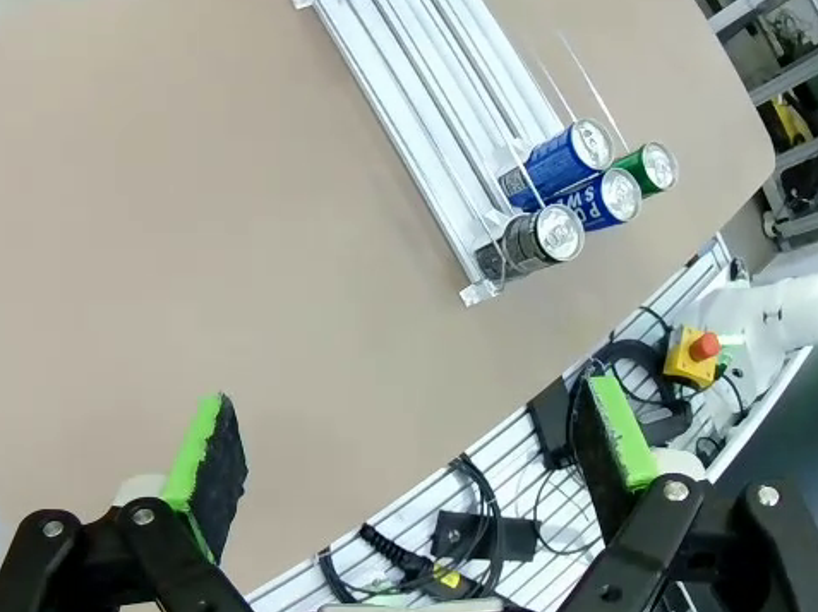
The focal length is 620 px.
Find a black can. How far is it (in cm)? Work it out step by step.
Position in the image: (546, 237)
Endpoints: (521, 214), (537, 268)
Size in pixels = sqrt((537 - 521)^2 + (268 - 214)^2) = 56 px
Real size ≈ 5.2 cm
Distance = focal length * real size / size in pixels = 620 * 5.2 / 56 = 57.6 cm
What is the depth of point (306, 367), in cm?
55.6
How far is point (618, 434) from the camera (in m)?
0.12
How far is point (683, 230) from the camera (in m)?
0.77
